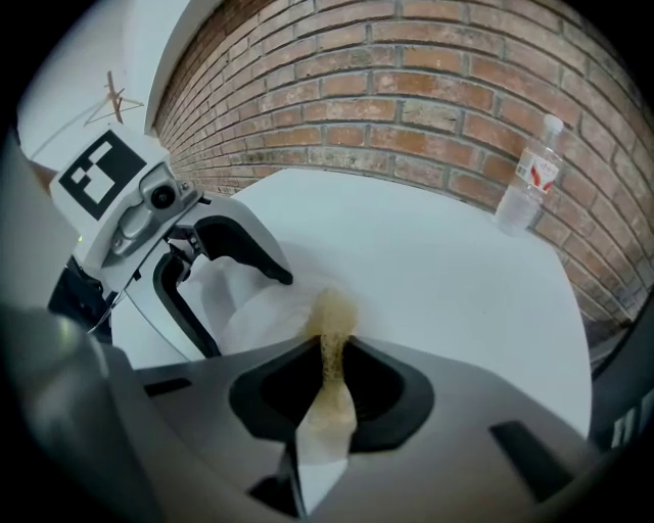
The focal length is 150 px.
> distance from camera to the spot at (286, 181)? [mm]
374 mm.
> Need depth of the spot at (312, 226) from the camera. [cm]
23 cm.
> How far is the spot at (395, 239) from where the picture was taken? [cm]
20 cm.
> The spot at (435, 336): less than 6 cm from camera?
Nope.
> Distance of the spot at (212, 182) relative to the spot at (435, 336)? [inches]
50 in.
